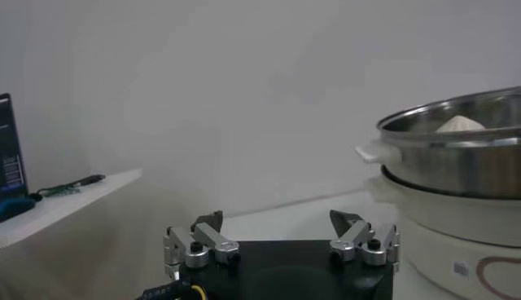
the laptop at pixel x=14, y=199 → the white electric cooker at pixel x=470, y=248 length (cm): 71.7
